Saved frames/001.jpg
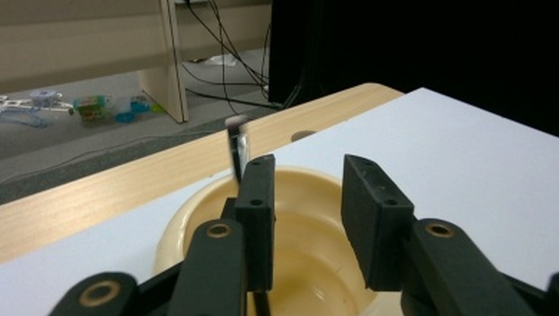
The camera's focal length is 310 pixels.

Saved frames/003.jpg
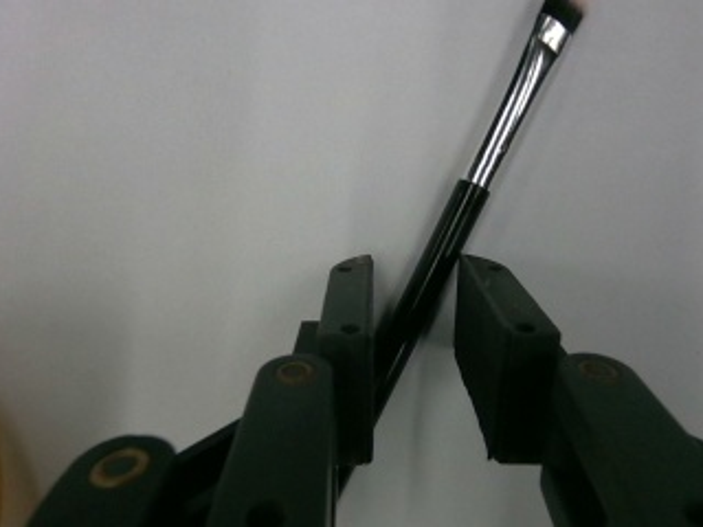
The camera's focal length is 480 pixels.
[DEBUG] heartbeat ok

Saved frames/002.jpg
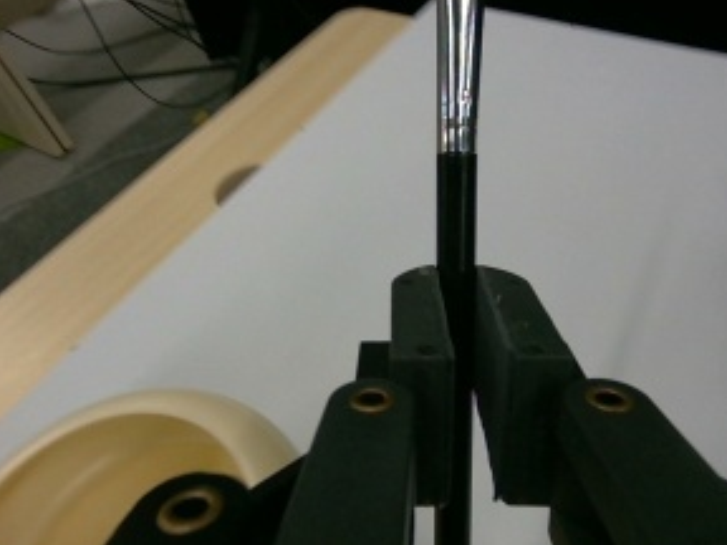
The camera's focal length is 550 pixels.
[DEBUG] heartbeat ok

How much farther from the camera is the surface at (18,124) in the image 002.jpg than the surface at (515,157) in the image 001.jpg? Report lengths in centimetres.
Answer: 119.1 centimetres
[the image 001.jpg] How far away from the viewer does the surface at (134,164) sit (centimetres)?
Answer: 35.0 centimetres
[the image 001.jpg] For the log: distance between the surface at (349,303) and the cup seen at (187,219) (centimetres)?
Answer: 10.8 centimetres
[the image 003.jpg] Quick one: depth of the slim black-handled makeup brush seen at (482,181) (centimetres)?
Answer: 11.1 centimetres
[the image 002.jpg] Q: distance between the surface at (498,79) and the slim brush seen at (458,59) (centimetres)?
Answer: 33.6 centimetres
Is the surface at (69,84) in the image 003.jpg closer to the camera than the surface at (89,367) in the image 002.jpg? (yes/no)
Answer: yes
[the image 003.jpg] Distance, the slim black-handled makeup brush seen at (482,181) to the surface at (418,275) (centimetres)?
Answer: 2.7 centimetres
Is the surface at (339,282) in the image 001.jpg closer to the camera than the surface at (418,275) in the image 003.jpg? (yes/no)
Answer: no
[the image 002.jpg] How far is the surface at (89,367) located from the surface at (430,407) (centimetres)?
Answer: 26.5 centimetres
